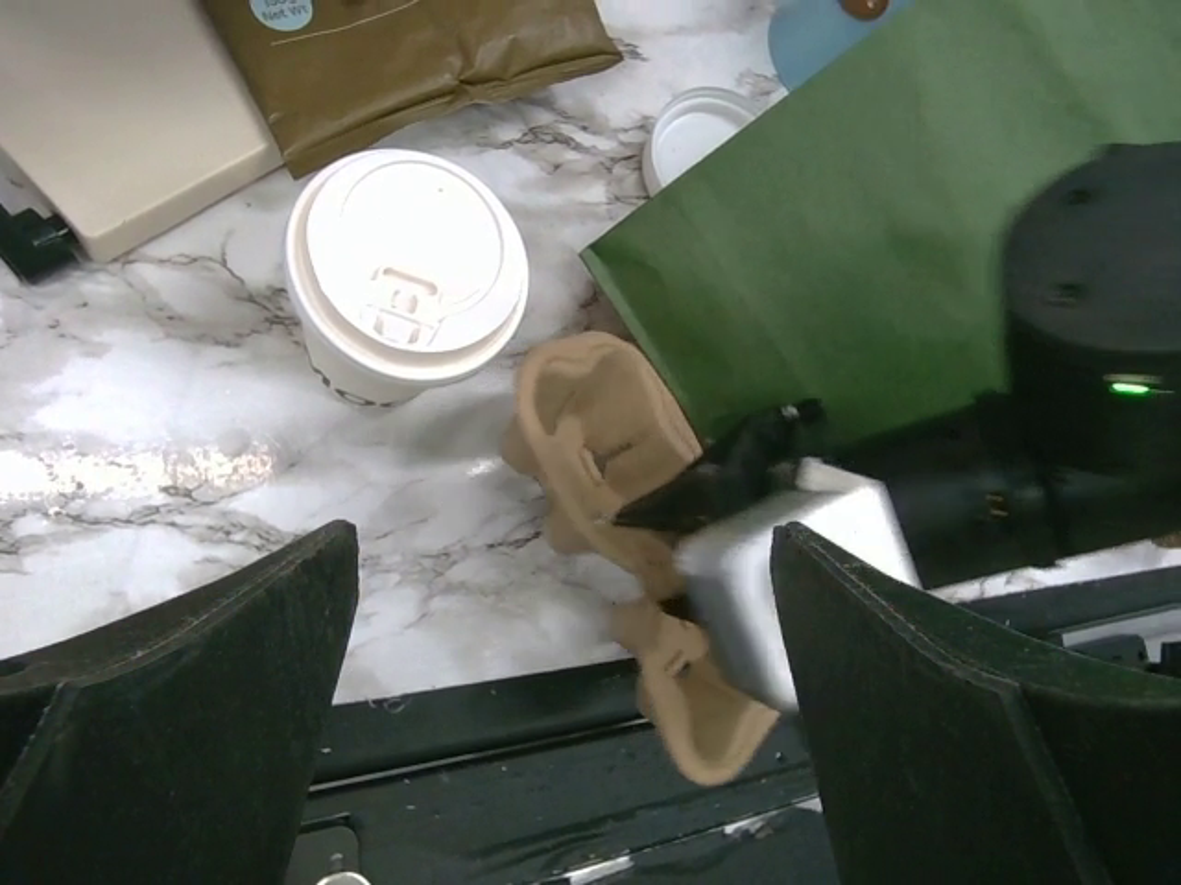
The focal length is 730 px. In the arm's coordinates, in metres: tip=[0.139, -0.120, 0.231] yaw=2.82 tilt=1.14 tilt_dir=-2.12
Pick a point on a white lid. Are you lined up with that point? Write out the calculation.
White lid: pixel (703, 118)
Going straight down, the gripper lands at: (385, 579)
Gap right in the image ≈ 0.179 m
Gap up in the image ≈ 0.292 m
Image right, in the arm's axes = (cos(yaw), sin(yaw)) = (cos(2.82), sin(2.82)) = (-0.949, 0.316)
Image up, in the arm's axes = (-sin(yaw), cos(yaw)) = (-0.316, -0.949)
Move = gap right · image right + gap up · image up = 0.179 · (-0.949, 0.316) + 0.292 · (-0.316, -0.949) = (-0.262, -0.221) m
Target = tip + move = (0.139, -0.120) + (-0.262, -0.221) = (-0.123, -0.341) m
Length of the move = √((-0.262)² + (-0.221)²) = 0.343 m
Lined up (within 0.02 m)? 0.343 ≥ 0.02, so no
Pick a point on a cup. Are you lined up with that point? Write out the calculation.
Cup: pixel (408, 262)
Going straight down, the gripper lands at: (385, 579)
Gap right in the image ≈ -0.017 m (measured parallel to the ground, though from here the point appears right of the landing spot)
Gap up in the image ≈ 0.107 m
Image right, in the arm's axes = (cos(yaw), sin(yaw)) = (cos(2.82), sin(2.82)) = (-0.949, 0.316)
Image up, in the arm's axes = (-sin(yaw), cos(yaw)) = (-0.316, -0.949)
Move = gap right · image right + gap up · image up = -0.017 · (-0.949, 0.316) + 0.107 · (-0.316, -0.949) = (-0.018, -0.107) m
Target = tip + move = (0.139, -0.120) + (-0.018, -0.107) = (0.121, -0.227) m
Length of the move = √((-0.018)² + (-0.107)²) = 0.109 m
Lined up (within 0.02 m)? 0.109 ≥ 0.02, so no
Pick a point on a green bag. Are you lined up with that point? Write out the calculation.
Green bag: pixel (822, 259)
Going straight down, the gripper lands at: (385, 579)
Gap right in the image ≈ 0.156 m
Gap up in the image ≈ 0.134 m
Image right, in the arm's axes = (cos(yaw), sin(yaw)) = (cos(2.82), sin(2.82)) = (-0.949, 0.316)
Image up, in the arm's axes = (-sin(yaw), cos(yaw)) = (-0.316, -0.949)
Move = gap right · image right + gap up · image up = 0.156 · (-0.949, 0.316) + 0.134 · (-0.316, -0.949) = (-0.190, -0.078) m
Target = tip + move = (0.139, -0.120) + (-0.190, -0.078) = (-0.051, -0.198) m
Length of the move = √((-0.190)² + (-0.078)²) = 0.205 m
Lined up (within 0.02 m)? 0.205 ≥ 0.02, so no
